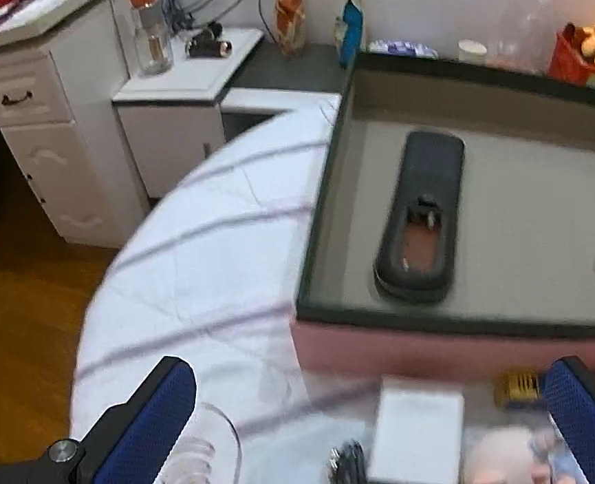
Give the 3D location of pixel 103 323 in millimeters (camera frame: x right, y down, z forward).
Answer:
(-119, 48, 236)

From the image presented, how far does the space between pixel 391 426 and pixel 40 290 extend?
4.280ft

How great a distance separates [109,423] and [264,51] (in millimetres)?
1175

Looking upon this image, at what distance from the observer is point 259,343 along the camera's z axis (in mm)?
221

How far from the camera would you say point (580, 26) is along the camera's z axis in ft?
2.82

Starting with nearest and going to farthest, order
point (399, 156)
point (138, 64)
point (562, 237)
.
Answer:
point (562, 237) → point (399, 156) → point (138, 64)

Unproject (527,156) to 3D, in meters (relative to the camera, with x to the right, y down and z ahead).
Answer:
(0.184, -0.070, 0.302)

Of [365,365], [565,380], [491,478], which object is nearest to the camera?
[565,380]

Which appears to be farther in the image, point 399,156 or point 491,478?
point 399,156

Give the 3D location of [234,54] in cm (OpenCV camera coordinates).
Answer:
(-18.0, -48.8, 103.8)

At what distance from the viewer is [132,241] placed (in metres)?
0.28

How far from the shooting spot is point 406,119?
33.4cm

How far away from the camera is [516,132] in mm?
320

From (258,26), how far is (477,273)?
113.8cm

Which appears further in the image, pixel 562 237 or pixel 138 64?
pixel 138 64

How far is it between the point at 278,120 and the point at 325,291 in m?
0.18

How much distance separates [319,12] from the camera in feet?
3.49

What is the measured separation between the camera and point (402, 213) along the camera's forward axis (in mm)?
250

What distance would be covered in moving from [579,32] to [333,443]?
3.725ft

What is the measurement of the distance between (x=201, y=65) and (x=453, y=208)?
36.72 inches

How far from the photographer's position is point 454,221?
24.9 centimetres

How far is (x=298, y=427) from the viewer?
191mm

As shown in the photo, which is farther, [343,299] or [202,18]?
[202,18]
